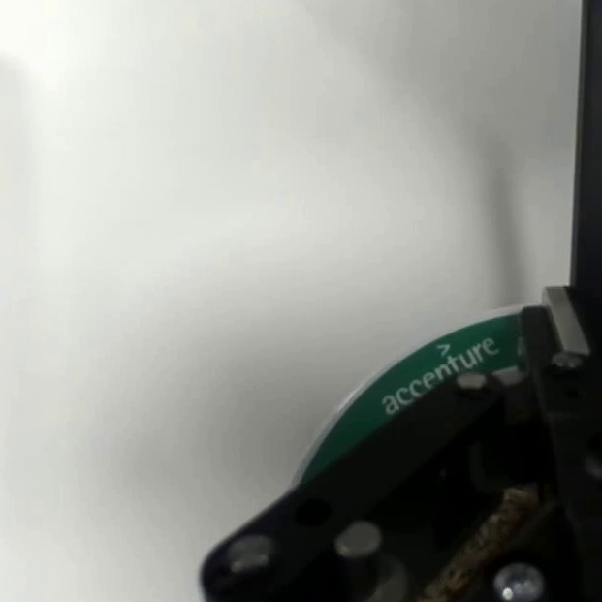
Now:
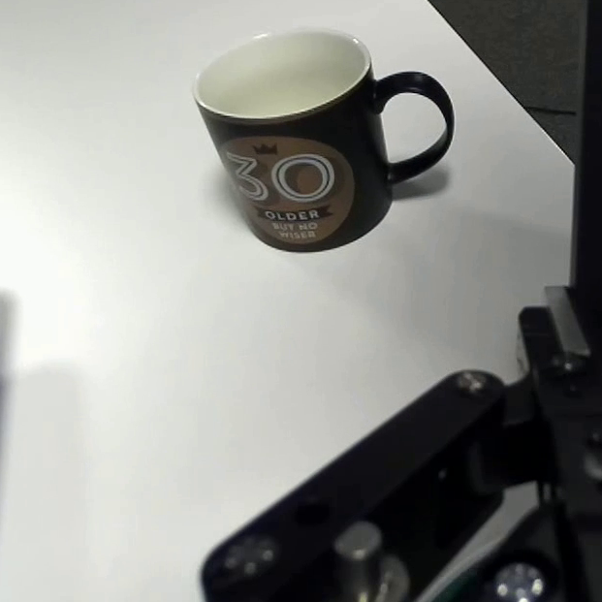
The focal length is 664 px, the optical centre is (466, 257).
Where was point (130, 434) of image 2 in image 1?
[82, 148]
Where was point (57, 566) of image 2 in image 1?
[7, 271]
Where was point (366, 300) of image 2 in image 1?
[354, 42]
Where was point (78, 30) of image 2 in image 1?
out of view
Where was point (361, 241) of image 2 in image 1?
out of view
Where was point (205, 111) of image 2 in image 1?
out of view
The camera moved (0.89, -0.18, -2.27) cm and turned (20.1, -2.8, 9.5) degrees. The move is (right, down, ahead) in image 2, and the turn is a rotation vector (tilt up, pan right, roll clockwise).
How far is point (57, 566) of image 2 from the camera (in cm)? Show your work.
Same point in image 1: (7, 271)
Lens distortion: small
With the camera's turn undone = (7, 271) rotated by (-20.1, 2.8, -9.5) degrees = (43, 591)
Shift in y = 591 − 566 = 25 px
Pixels from centre = 591 − 257 = 334 px
Depth = (focal length × move down − pixels from centre × move ahead) / shift = (664 × (-0.18) − 334 × (-2.27)) / 25 = (-119.52 − (-758.18)) / 25 = 638.66 / 25 = 25.5 cm
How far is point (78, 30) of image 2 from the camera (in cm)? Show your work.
Same point in image 1: out of view, so can't triangulate
Estimated depth ≈ 59.2 cm
